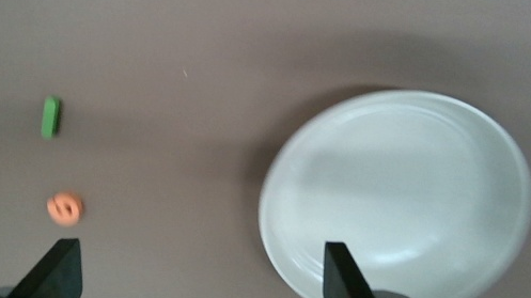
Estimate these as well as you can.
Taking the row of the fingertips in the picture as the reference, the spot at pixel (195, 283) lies below it.
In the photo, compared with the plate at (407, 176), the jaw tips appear lower.
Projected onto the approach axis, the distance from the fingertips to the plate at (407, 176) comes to 6.1 in.
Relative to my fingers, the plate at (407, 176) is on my right.
